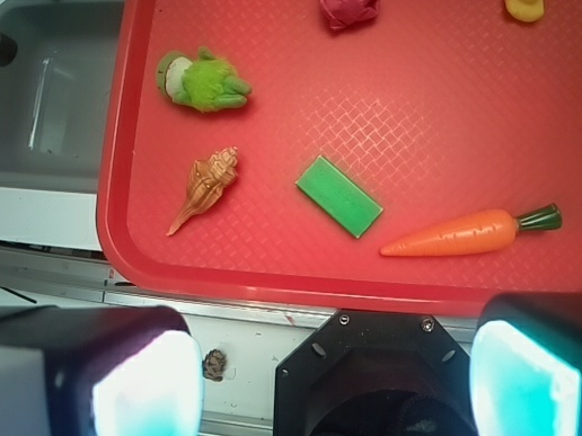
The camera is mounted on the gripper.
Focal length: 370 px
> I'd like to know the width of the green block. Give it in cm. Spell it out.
three centimetres
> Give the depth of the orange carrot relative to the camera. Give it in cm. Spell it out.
twenty-six centimetres
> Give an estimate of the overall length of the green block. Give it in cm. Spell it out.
six centimetres
